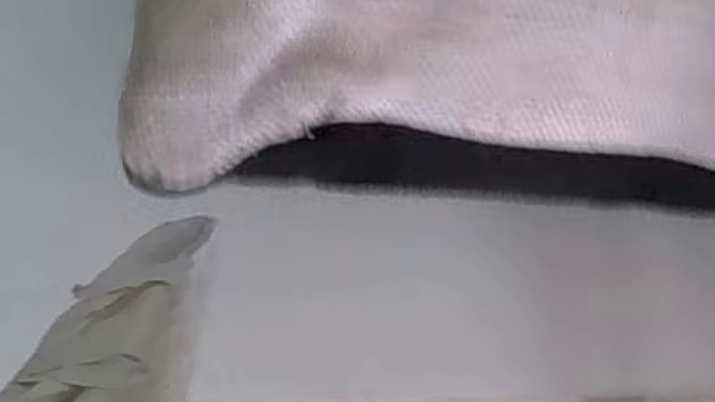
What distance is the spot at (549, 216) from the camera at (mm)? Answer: 343 mm.
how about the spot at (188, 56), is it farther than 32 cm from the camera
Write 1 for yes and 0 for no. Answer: 0
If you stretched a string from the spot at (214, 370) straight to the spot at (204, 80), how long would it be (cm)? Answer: 11.2 cm.
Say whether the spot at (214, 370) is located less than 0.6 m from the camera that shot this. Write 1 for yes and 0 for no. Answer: 1
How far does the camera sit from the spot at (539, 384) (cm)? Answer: 32.4 cm.
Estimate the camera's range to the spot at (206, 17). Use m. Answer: 0.189 m.
